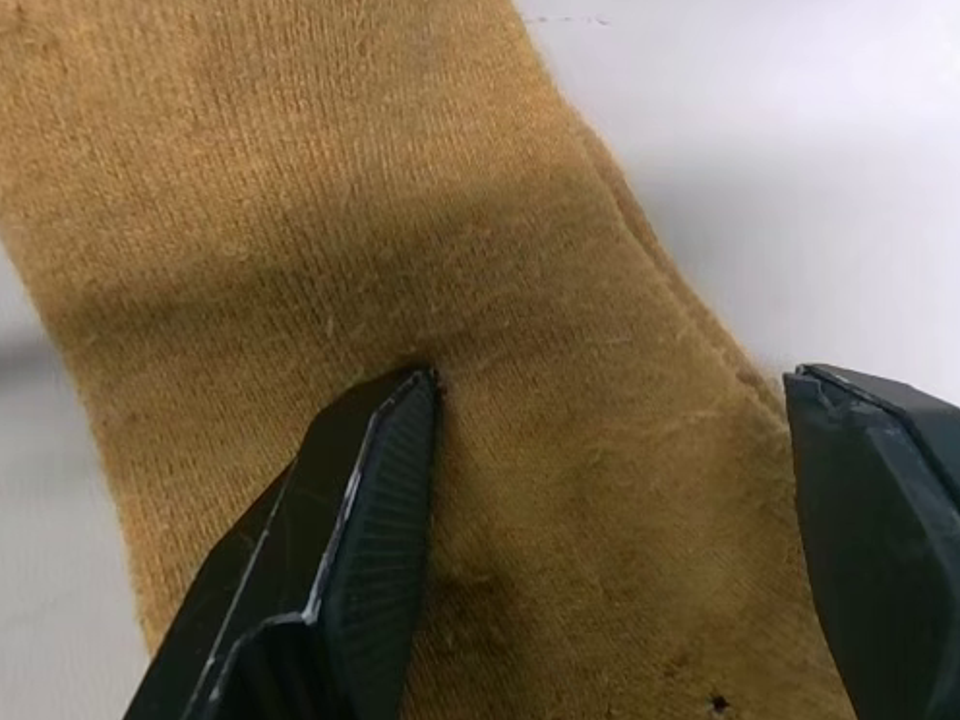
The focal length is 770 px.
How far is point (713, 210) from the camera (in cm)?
12.3
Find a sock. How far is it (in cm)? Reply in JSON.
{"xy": [281, 165], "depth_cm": 9.7}
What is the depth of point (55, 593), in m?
0.085
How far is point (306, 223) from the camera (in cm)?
9.7
